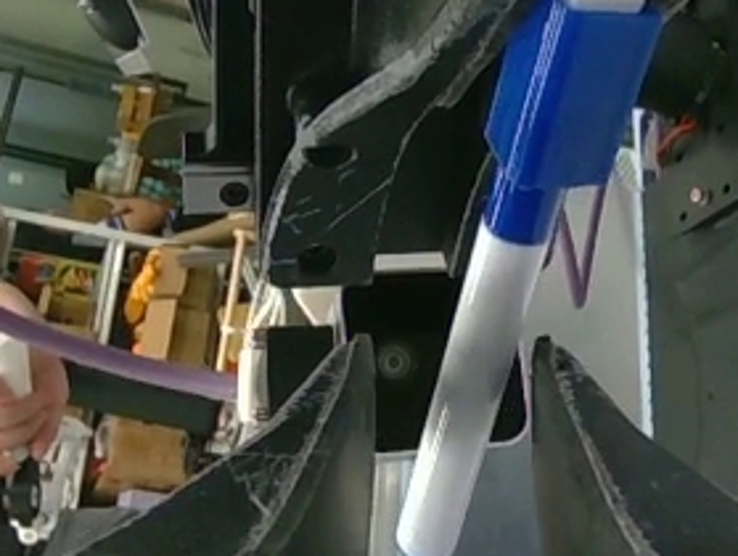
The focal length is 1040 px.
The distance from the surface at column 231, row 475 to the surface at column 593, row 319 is 61.0 cm.
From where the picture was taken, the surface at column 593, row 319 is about 68.6 cm away.
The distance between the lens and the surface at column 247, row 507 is 9.0 cm.
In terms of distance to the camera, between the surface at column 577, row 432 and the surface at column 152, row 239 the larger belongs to the surface at column 152, row 239.
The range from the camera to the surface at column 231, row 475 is 9.8 cm.
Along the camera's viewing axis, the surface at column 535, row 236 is 12.3 cm out.
